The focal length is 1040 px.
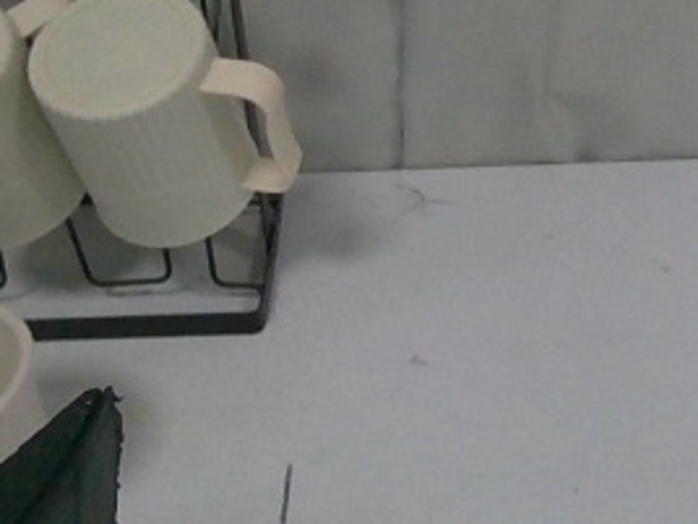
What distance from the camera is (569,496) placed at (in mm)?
424

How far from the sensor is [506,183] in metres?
0.61

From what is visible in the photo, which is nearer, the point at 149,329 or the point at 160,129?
the point at 160,129

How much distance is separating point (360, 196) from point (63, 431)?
20.56 inches

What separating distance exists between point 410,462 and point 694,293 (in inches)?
7.06

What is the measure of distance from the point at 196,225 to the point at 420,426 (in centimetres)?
13.5

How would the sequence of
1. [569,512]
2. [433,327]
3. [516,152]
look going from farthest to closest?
[516,152], [433,327], [569,512]

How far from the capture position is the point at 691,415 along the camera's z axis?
454 mm

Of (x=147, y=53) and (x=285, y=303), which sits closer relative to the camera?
(x=147, y=53)

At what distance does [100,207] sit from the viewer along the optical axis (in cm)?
47.3

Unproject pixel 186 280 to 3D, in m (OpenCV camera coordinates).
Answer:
(-0.083, 0.008, 0.547)

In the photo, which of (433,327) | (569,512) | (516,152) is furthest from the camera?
(516,152)

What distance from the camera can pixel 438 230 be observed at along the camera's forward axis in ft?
1.89

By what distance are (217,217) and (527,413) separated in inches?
6.50

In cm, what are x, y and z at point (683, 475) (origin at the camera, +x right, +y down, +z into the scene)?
(13.8, 8.7, 42.7)

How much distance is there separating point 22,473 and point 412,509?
35.0 centimetres

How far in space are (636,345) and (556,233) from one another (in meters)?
0.10

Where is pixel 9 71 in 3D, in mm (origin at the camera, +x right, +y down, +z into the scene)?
(-137, -78, 424)

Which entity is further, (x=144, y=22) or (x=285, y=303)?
(x=285, y=303)

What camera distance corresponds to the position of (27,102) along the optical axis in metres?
0.44

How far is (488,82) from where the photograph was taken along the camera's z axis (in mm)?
576

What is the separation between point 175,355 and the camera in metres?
0.51

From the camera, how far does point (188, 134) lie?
43.2 centimetres
